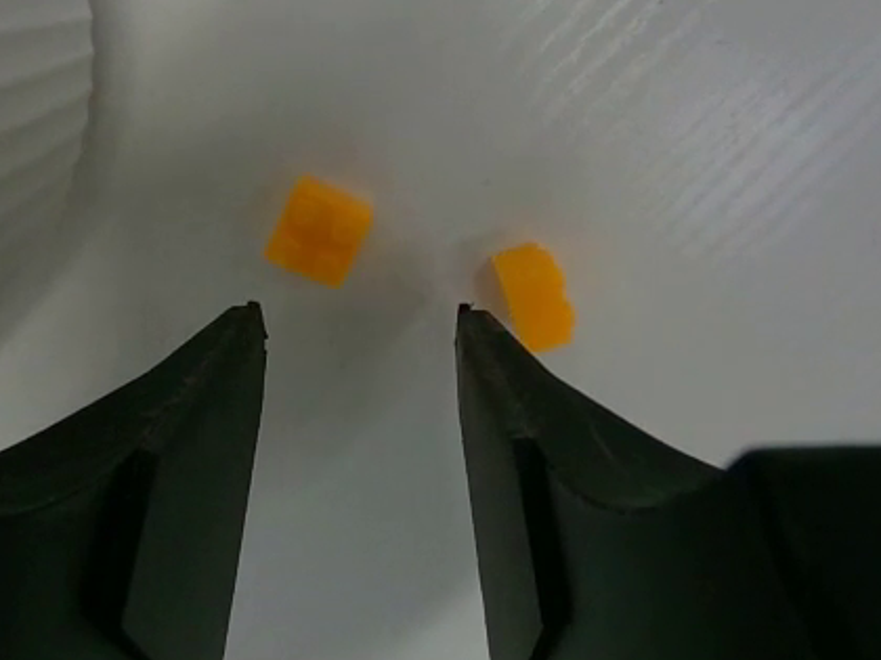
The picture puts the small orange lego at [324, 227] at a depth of 0.16 meters.
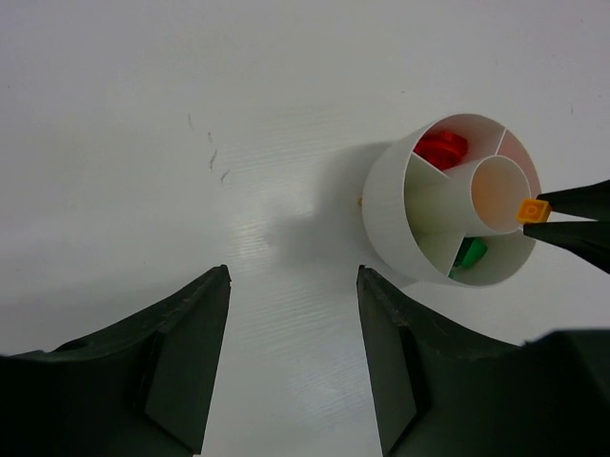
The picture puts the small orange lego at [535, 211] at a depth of 0.24 meters.
